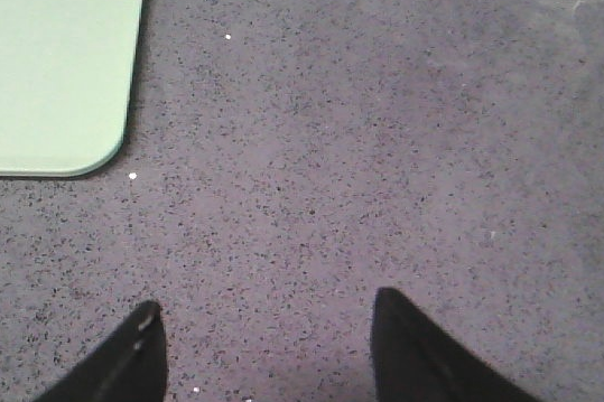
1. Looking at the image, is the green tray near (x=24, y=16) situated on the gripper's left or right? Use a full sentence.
Horizontally, the green tray near (x=24, y=16) is offset from the gripper to the left.
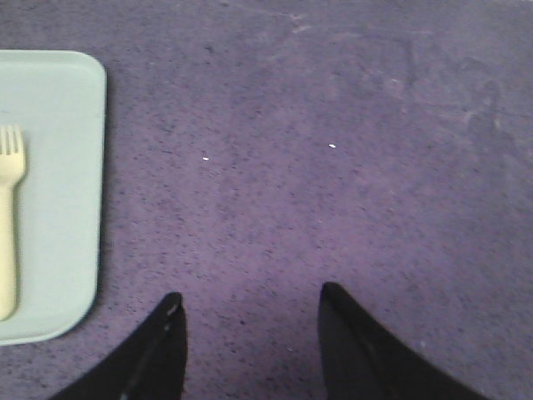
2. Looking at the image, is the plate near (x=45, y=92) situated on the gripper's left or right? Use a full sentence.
Horizontally, the plate near (x=45, y=92) is offset from the gripper to the left.
